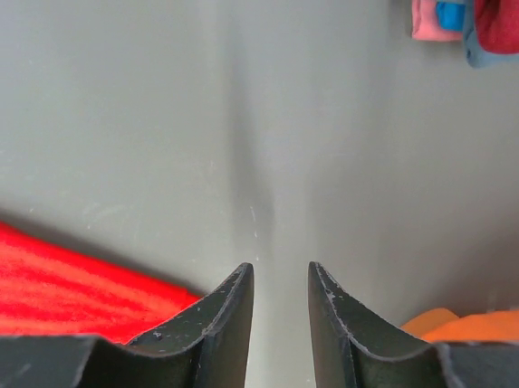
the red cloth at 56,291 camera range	8 in
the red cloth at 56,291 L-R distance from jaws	5 in left
